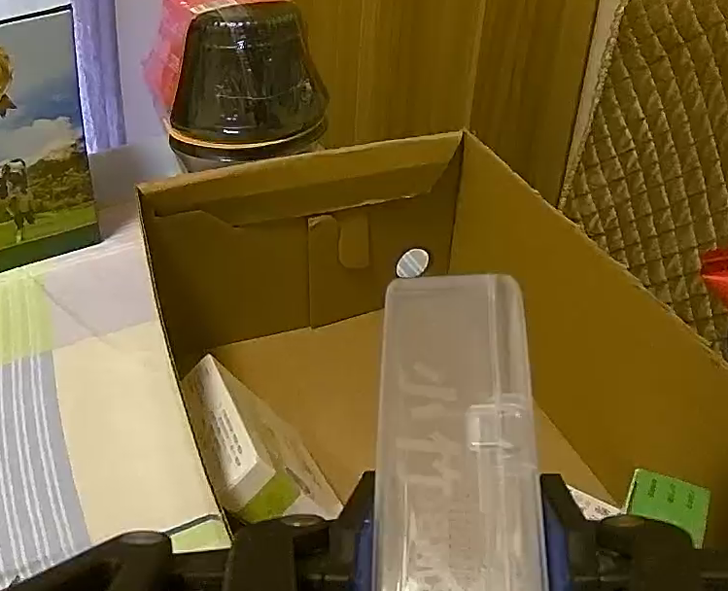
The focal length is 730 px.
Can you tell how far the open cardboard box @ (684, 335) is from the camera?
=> 30.0 cm
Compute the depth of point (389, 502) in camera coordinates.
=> 12.0 cm
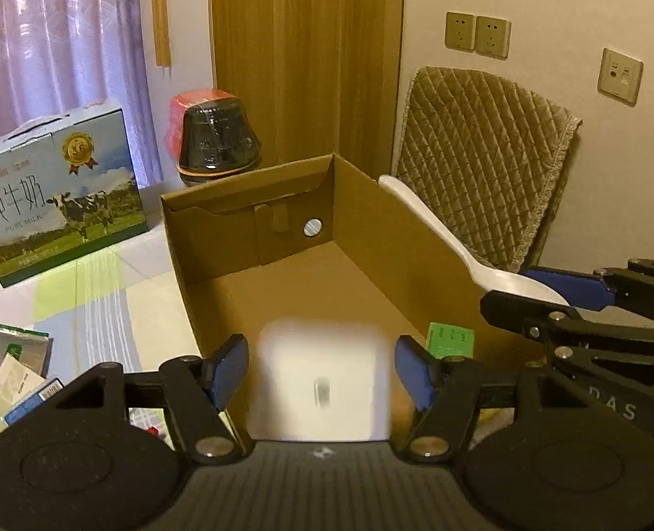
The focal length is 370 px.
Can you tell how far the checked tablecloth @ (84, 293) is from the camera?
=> 41.1 cm
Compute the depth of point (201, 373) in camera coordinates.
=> 10.2 cm
